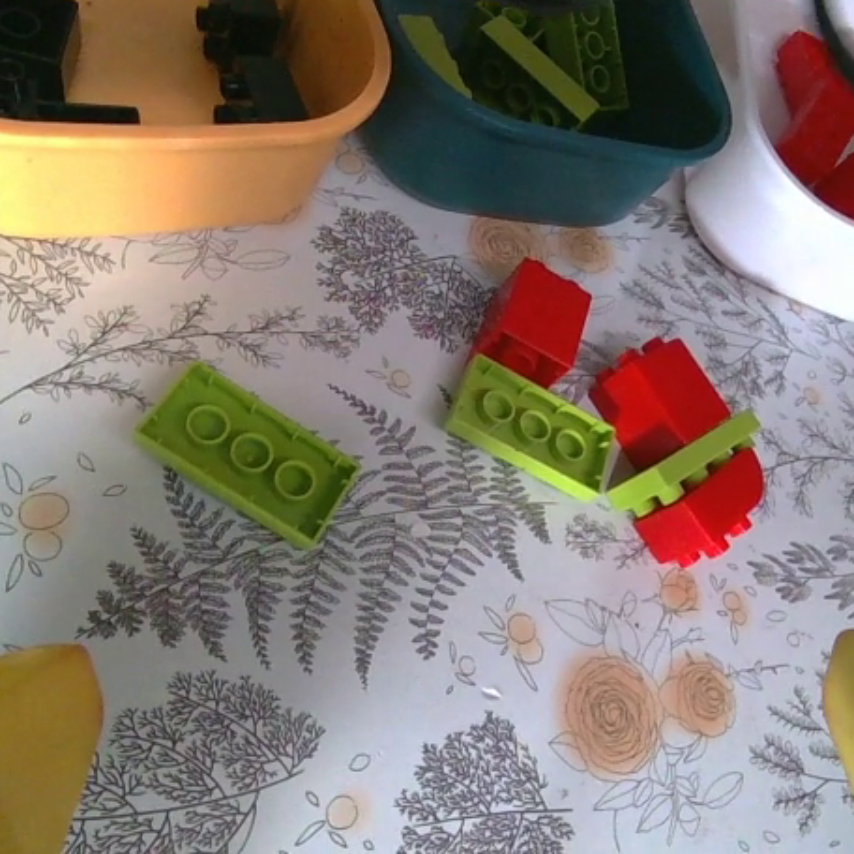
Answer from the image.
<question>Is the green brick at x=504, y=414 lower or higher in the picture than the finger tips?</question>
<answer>Higher.</answer>
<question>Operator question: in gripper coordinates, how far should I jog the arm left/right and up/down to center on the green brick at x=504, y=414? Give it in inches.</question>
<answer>0.8 inches right; 2.0 inches down.</answer>
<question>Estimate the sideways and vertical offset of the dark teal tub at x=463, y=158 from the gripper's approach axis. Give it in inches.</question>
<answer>0.2 inches right; 1.4 inches up.</answer>
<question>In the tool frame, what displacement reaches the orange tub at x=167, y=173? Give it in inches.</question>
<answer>3.4 inches left; 1.6 inches up; 6.1 inches forward.</answer>
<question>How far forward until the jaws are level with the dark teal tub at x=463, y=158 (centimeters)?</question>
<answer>Approximately 22.5 centimeters.</answer>
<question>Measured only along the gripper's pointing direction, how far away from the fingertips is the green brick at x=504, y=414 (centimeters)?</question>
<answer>Approximately 17.8 centimeters.</answer>
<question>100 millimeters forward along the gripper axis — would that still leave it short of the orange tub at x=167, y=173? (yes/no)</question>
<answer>Yes.</answer>
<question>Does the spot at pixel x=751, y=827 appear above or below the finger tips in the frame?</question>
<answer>Below.</answer>
